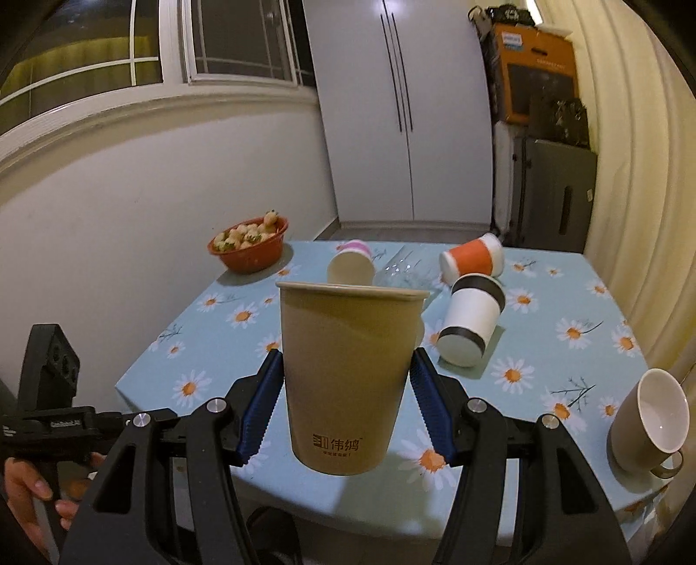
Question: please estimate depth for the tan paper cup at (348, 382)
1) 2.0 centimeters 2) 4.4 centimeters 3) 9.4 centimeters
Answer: 3

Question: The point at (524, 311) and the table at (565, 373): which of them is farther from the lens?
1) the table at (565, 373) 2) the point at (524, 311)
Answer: 2

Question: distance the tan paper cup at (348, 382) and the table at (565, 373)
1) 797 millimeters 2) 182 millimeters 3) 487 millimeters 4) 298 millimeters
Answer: 4

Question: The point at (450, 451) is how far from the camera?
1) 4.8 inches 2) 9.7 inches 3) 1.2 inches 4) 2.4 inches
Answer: 4

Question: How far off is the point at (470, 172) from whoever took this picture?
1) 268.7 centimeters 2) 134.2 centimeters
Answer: 2

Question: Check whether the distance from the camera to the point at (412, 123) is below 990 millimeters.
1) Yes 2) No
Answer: 2

